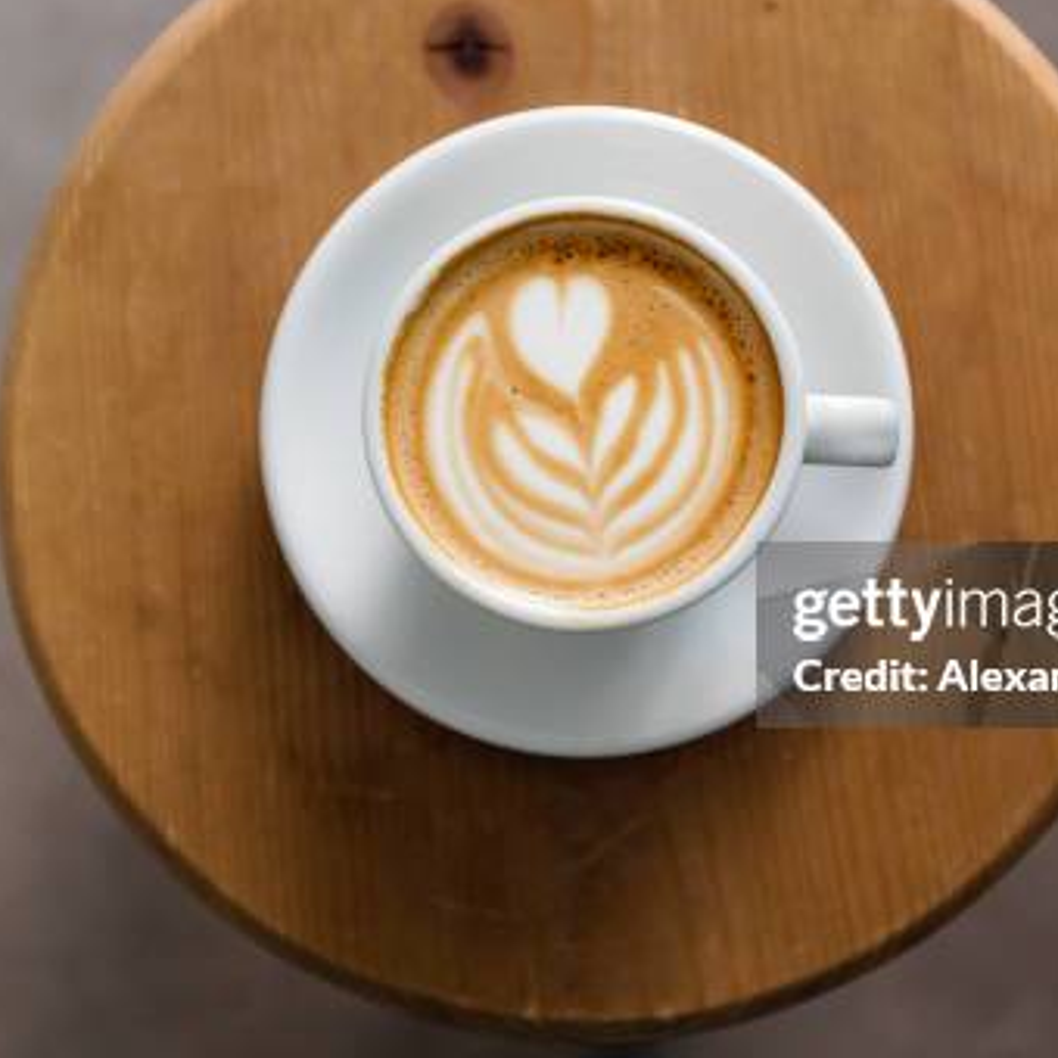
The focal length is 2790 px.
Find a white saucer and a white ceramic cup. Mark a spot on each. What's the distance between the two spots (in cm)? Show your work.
White saucer: at (374, 555), depth ≈ 64.2 cm
White ceramic cup: at (798, 446), depth ≈ 61.0 cm
Offset across the image ≈ 9.8 cm
Depth offset = 64.2 − 61.0 = 3.2 cm
Total distance = √(offset across the image² + depth offset²) = √(9.8² + 3.2²) = 10.3 cm
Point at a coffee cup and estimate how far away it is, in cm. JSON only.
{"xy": [599, 415], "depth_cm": 62.4}
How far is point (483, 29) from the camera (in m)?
0.68
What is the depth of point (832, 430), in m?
0.61
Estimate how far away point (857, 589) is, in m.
0.65
